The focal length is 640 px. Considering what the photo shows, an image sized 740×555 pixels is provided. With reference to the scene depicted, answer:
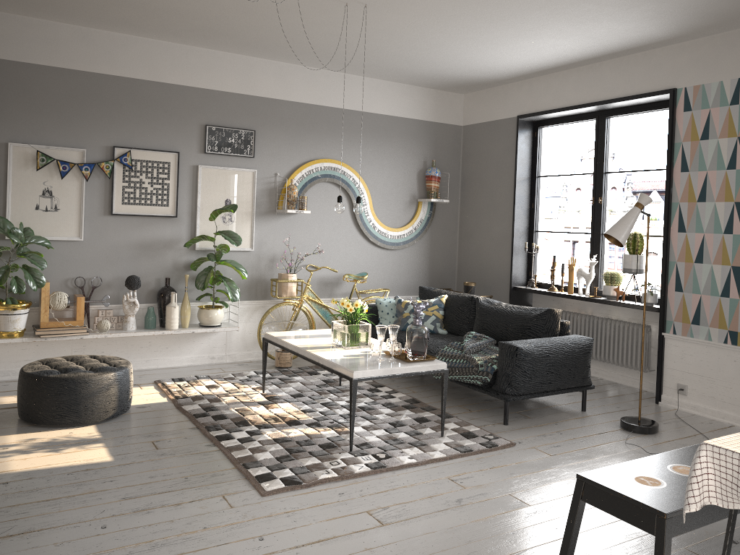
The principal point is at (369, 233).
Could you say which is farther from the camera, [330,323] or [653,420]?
[330,323]

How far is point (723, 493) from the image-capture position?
6.17 ft

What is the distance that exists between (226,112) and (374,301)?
248 cm

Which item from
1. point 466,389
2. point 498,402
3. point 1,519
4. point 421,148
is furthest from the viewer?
point 421,148

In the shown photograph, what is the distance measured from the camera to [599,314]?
20.5 feet

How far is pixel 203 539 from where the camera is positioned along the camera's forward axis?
2.79 m

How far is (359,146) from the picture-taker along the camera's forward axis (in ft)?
22.8

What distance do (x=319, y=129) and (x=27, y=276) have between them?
10.1ft

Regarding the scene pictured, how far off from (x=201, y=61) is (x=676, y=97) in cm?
422

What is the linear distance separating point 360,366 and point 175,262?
106 inches

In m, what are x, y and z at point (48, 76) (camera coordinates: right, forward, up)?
(-2.70, 5.37, 1.32)

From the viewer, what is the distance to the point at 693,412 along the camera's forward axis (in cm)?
507

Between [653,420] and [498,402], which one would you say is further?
[498,402]

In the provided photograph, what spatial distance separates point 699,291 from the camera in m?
5.08

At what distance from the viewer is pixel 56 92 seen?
5.40m

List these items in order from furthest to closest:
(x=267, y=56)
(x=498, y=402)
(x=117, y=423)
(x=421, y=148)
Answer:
(x=421, y=148) → (x=267, y=56) → (x=498, y=402) → (x=117, y=423)

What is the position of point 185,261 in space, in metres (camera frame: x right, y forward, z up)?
(-1.74, 6.01, -0.26)

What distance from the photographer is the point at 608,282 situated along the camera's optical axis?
19.4ft

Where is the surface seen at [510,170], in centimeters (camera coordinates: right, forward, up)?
(153, 695, 69)

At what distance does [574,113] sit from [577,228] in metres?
40.7

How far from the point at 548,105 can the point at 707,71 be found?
5.45 feet

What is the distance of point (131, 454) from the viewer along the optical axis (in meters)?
3.73
